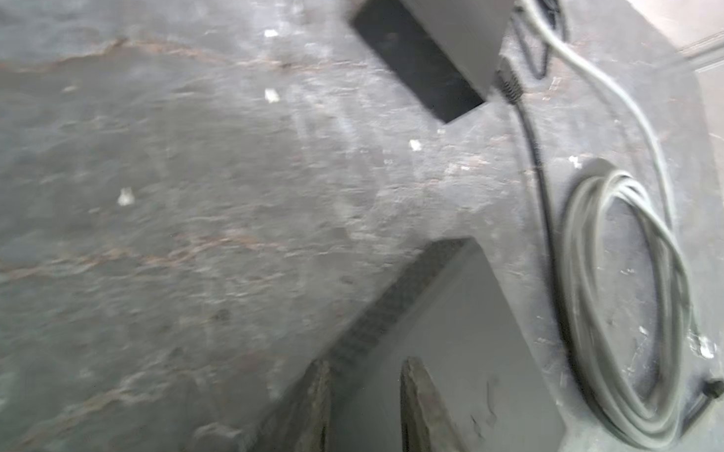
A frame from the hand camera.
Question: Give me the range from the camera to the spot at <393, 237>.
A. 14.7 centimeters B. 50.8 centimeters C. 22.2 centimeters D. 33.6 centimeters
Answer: A.

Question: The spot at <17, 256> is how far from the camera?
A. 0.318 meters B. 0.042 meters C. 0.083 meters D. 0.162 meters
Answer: C.

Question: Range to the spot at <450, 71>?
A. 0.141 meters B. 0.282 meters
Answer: A.

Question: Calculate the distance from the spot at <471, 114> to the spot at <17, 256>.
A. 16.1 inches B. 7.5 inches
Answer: B.

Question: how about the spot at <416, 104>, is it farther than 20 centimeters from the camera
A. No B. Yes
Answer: A.

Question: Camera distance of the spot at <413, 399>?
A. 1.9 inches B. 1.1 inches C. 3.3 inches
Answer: C.

